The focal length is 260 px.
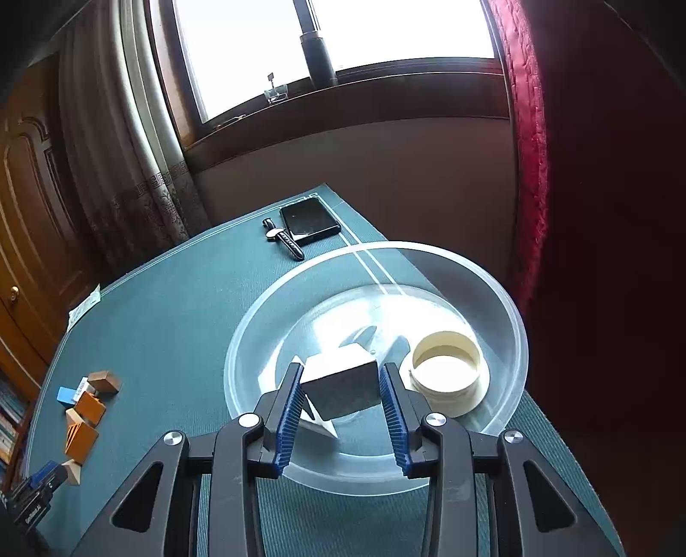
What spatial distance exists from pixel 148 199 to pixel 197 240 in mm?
531

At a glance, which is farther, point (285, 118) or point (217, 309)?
point (285, 118)

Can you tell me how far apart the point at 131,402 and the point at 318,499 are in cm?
24.1

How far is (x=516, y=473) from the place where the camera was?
0.159 ft

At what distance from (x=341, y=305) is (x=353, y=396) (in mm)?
161

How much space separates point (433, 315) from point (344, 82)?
0.653m

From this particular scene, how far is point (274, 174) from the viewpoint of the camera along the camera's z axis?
703mm

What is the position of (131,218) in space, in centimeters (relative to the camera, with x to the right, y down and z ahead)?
(-86.9, -34.2, 77.9)

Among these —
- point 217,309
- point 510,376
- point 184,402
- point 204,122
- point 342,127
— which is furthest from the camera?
point 204,122

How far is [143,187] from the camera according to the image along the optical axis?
701 mm

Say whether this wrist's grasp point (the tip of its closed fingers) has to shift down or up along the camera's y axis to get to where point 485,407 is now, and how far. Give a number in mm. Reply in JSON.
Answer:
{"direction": "down", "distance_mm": 35}

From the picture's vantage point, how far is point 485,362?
17.4cm

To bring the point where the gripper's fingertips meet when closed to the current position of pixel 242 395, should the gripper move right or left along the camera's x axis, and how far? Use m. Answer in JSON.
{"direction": "left", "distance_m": 0.073}

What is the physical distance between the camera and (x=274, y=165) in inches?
26.87

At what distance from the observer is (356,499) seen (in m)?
0.129

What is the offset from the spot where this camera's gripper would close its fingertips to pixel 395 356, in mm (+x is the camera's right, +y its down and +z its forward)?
(38, 6, 71)

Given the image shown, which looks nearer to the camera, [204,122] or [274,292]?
[274,292]

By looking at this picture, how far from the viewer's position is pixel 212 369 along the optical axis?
9.09 inches

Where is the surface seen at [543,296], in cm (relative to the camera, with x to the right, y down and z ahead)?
(35.1, -1.0, 37.2)

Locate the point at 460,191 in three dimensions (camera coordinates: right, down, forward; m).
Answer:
(0.286, -0.274, 0.571)

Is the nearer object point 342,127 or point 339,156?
point 342,127

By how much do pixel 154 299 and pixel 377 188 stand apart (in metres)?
0.574

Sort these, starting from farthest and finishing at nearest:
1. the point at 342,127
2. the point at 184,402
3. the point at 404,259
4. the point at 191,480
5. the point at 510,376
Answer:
the point at 342,127
the point at 404,259
the point at 184,402
the point at 510,376
the point at 191,480

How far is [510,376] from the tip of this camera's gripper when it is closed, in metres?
0.104

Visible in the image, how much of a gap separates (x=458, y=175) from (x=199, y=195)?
878 mm

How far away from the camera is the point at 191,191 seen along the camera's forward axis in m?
0.787

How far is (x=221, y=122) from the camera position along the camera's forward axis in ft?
2.257
